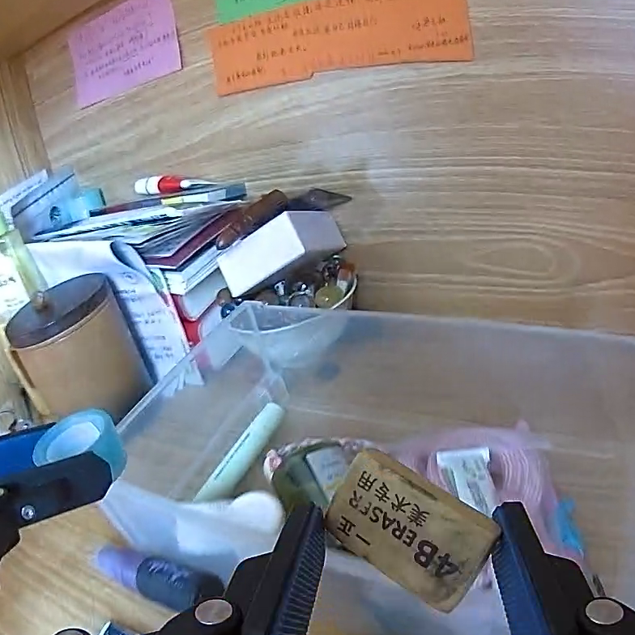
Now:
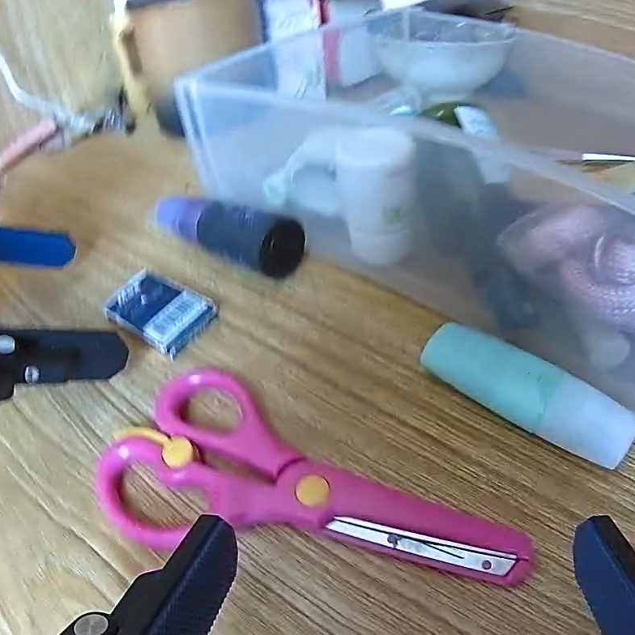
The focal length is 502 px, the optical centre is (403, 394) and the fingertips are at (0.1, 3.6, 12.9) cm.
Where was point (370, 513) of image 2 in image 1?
out of view
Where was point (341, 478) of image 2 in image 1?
out of view
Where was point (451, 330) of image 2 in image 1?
out of view
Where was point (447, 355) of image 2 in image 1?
out of view
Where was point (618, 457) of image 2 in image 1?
out of view
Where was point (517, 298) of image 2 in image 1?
[399, 605]
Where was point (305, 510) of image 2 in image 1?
out of view
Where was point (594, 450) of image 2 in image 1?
out of view
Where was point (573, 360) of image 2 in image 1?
out of view
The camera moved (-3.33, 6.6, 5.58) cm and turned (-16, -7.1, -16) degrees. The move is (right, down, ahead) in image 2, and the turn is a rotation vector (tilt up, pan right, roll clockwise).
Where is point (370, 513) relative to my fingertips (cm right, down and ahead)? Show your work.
In image 1: out of view, so can't triangulate
Depth by eye ≈ 13.0 cm
Right of the camera = (x - centre x) * depth / focal length = (370 - 403) * 13.0 / 502 = -0.9 cm
Down from the camera = (y - centre y) * depth / focal length = (513 - 394) * 13.0 / 502 = 3.1 cm
From the fingertips = (right, down, depth) - fingertips = (-0.9, 3.1, 13.0) - (0.1, 3.6, 12.9) = (-1.0, -0.5, 0.1) cm
If I closed now, would that point be between the fingertips? yes
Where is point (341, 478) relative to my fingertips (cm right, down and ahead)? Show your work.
In image 1: out of view, so can't triangulate
Depth by eye ≈ 13.5 cm
Right of the camera = (x - centre x) * depth / focal length = (341 - 403) * 13.5 / 502 = -1.7 cm
Down from the camera = (y - centre y) * depth / focal length = (478 - 394) * 13.5 / 502 = 2.3 cm
From the fingertips = (right, down, depth) - fingertips = (-1.7, 2.3, 13.5) - (0.1, 3.6, 12.9) = (-1.8, -1.3, 0.6) cm
If I closed now, would that point be between the fingertips? maybe
